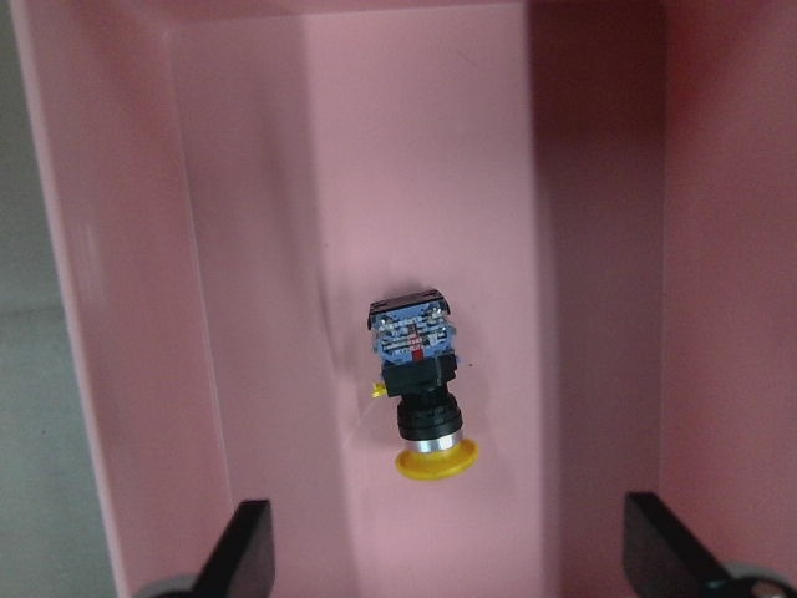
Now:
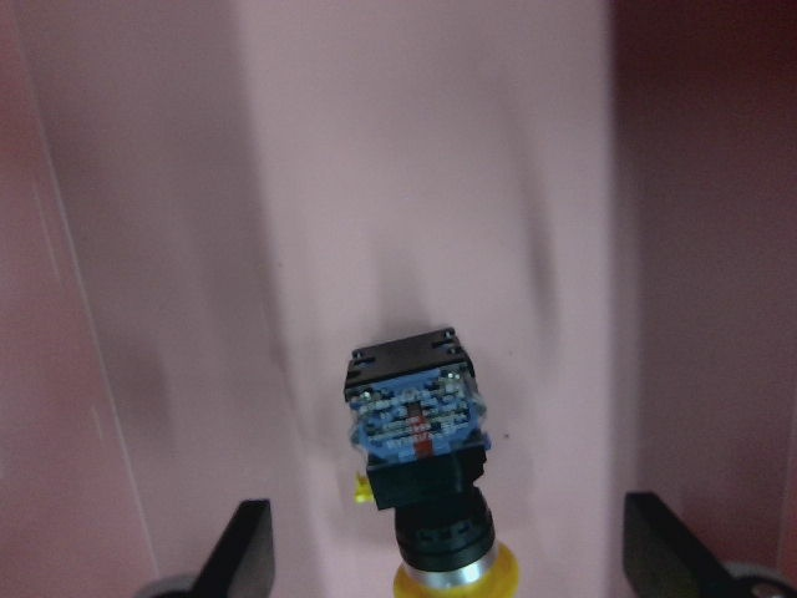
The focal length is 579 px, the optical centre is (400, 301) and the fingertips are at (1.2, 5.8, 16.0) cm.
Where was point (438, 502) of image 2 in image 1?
[426, 393]
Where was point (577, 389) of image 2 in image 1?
[516, 334]
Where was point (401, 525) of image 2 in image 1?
[402, 412]
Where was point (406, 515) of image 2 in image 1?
[406, 403]
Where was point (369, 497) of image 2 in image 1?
[382, 391]
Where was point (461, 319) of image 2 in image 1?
[441, 284]
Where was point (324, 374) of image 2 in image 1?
[352, 319]
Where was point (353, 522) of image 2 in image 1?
[366, 426]
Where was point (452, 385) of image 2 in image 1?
[436, 314]
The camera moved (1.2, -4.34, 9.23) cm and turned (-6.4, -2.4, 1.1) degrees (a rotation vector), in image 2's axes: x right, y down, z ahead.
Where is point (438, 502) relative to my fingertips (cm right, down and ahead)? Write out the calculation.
In image 1: (426, 393)
Lens distortion: small
With the camera's turn undone = (426, 393) rotated by (6.4, 2.4, -1.1) degrees = (451, 327)
Shift in y = 327 - 502 = -175 px
Pixels from centre = 327 - 301 = 26 px
Depth = (focal length · move down - pixels from centre · move ahead) / shift = (579 · (-4.34) - 26 · 9.23) / (-175) = (-2512.86 - 239.98) / (-175) = -2752.84 / (-175) = 15.7 cm
Right of the camera = (x - centre x) · depth / focal length = (438 - 400) · 15.7 / 579 = 1.0 cm
Down from the camera = (y - centre y) · depth / focal length = (502 - 301) · 15.7 / 579 = 5.5 cm
Offset = (right, down, depth) - fingertips = (1.0, 5.5, 15.7) - (1.2, 5.8, 16.0) = (-0.2, -0.3, -0.3) cm
Would the fingertips close on that exact spot? yes
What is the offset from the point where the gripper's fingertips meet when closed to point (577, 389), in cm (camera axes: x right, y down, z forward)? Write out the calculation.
In image 1: (516, 334)
Lens distortion: small
With the camera's turn undone = (516, 334) rotated by (6.4, 2.4, -1.1) degrees = (541, 267)
Shift in y = 267 - 389 = -122 px
Pixels from centre = 267 - 301 = -34 px
Depth = (focal length · move down - pixels from centre · move ahead) / shift = (579 · (-4.34) - (-34) · 9.23) / (-122) = (-2512.86 - (-313.82)) / (-122) = -2199.04 / (-122) = 18.0 cm
Right of the camera = (x - centre x) · depth / focal length = (577 - 400) · 18.0 / 579 = 5.5 cm
Down from the camera = (y - centre y) · depth / focal length = (389 - 301) · 18.0 / 579 = 2.7 cm
Offset = (right, down, depth) - fingertips = (5.5, 2.7, 18.0) - (1.2, 5.8, 16.0) = (4.3, -3.1, 2.0) cm
Would the fingertips close on that exact spot? no
